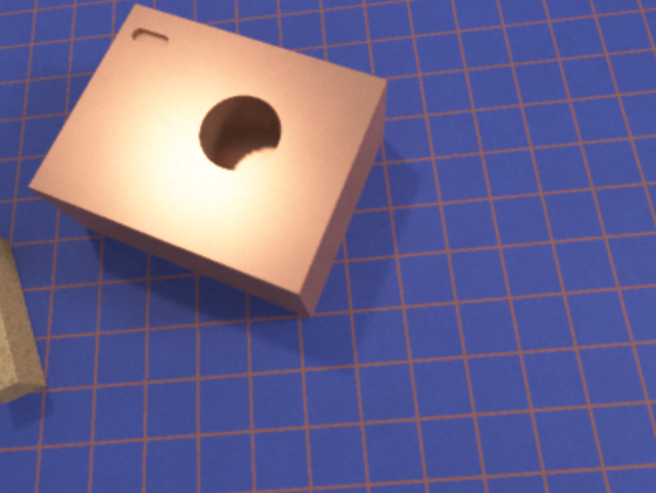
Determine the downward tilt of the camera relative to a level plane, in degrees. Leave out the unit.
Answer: 74
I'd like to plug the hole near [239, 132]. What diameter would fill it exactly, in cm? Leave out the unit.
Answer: 3.6
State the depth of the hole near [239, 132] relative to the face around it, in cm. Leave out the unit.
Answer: 3.1
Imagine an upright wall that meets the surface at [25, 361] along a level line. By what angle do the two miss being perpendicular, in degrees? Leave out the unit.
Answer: 90
